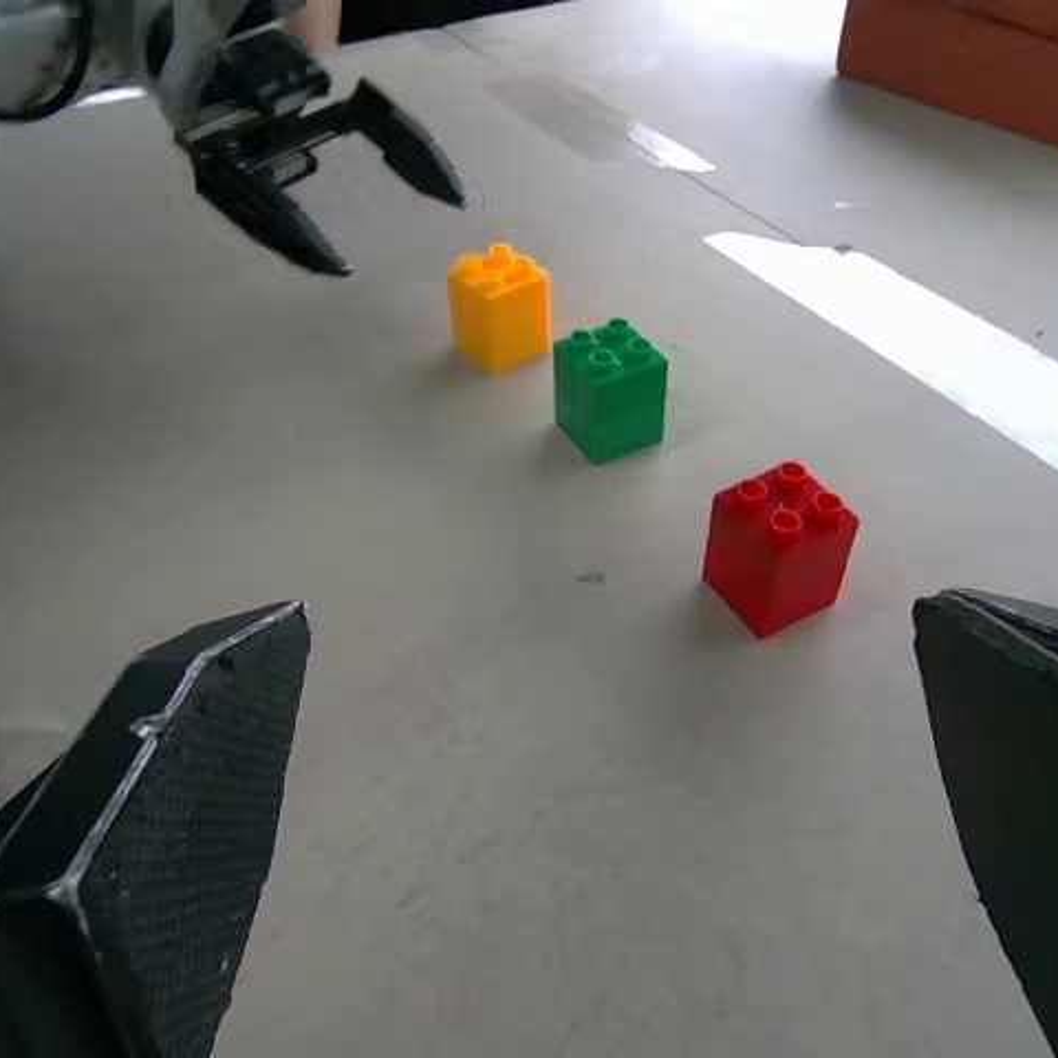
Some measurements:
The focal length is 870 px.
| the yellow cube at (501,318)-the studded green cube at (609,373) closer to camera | The studded green cube. |
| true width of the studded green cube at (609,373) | 4.0 centimeters. |
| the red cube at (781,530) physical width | 4.6 centimeters. |
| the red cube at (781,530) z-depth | 23.5 centimeters. |
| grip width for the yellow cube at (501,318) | 4.0 centimeters. |
